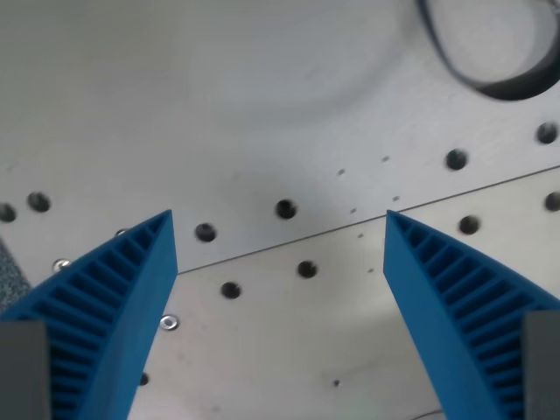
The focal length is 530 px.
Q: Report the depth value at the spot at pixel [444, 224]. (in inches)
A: about 17.6 in
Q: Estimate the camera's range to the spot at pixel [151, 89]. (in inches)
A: about 15.4 in
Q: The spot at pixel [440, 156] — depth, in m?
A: about 0.420 m
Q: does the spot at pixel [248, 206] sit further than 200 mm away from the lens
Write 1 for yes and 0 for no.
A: 1
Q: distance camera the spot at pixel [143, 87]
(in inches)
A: about 15.4 in
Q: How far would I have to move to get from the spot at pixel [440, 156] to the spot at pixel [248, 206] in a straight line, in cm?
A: about 15.8 cm
